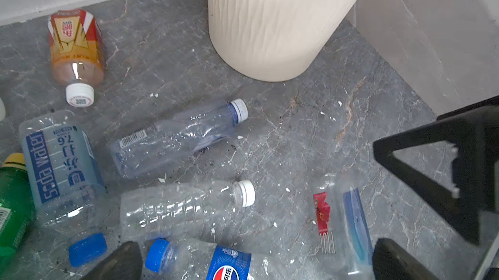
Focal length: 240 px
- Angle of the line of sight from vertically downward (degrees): 25
